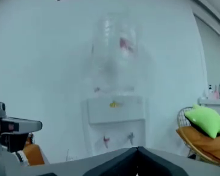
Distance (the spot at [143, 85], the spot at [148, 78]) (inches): 2.7
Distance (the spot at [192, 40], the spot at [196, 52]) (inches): 6.7
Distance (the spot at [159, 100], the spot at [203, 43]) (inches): 60.4
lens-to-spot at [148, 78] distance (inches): 27.3
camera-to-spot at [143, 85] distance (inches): 27.0
